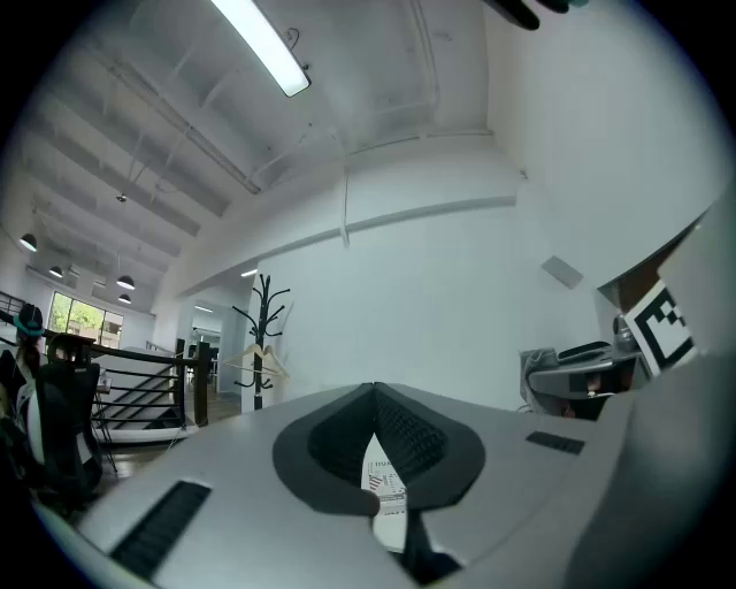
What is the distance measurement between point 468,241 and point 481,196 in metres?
0.362

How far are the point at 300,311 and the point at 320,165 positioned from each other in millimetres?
1754

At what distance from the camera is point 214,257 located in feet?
6.733

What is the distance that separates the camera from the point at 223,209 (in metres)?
2.541

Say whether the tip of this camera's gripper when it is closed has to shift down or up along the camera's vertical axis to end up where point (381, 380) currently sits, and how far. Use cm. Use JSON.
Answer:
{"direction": "down", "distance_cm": 40.8}

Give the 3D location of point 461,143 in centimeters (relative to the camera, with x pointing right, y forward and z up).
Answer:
(81.6, 115.6, 137.2)

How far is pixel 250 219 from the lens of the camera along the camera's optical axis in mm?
1935

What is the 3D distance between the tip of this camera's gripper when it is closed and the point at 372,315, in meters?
0.924

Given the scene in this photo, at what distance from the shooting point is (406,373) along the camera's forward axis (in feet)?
2.847

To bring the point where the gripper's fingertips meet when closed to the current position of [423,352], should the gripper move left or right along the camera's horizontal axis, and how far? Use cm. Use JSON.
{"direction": "right", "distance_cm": 27.2}

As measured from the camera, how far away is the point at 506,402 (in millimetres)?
655

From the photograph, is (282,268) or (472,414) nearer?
(472,414)

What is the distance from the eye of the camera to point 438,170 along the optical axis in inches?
44.72

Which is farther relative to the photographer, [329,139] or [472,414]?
[329,139]

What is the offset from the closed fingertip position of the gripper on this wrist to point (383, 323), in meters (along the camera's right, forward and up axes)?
(0.067, 0.883, -0.108)

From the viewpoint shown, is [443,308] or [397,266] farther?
[397,266]

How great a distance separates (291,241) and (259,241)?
556mm

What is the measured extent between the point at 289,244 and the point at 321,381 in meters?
1.157

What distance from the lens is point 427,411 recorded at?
7.1 cm

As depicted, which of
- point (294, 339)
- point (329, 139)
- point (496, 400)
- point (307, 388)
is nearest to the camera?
point (496, 400)

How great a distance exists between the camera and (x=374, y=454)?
61.8cm

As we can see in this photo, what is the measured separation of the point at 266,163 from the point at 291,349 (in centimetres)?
225.1

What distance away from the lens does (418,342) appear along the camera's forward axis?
2.953ft

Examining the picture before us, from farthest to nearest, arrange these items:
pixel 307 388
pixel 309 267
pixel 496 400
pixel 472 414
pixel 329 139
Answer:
pixel 329 139 > pixel 309 267 > pixel 307 388 > pixel 496 400 > pixel 472 414

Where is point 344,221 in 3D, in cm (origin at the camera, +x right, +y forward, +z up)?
(-20.0, 126.6, 57.2)

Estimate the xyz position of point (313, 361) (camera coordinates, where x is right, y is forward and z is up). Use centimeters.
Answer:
(-37.3, 106.6, -43.0)

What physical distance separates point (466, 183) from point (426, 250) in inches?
24.35
